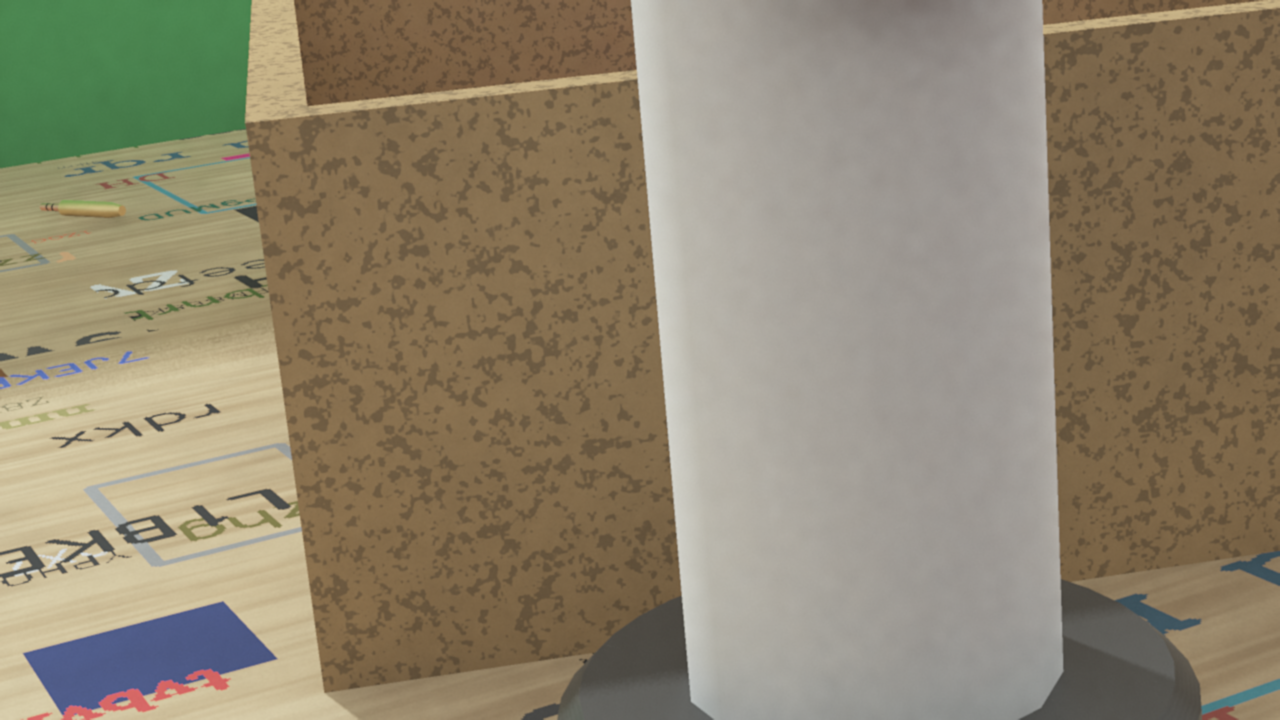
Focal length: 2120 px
Q1. How far does point (637, 106) lie from the point of view of this shot?
1. 63 centimetres
2. 42 centimetres
A1. 2

Q2. Say the depth of the plug at (85, 208).
1. 197 centimetres
2. 95 centimetres
A2. 2

Q3. Depth estimate for point (283, 371), please.
1. 28 centimetres
2. 42 centimetres
A3. 2

Q4. What depth would a depth sensor at the camera report for point (1070, 465)?
1. 46 centimetres
2. 73 centimetres
3. 18 centimetres
4. 28 centimetres
A4. 1

Q5. How far back from the lens is point (862, 436)?
1. 31 centimetres
2. 45 centimetres
A5. 1

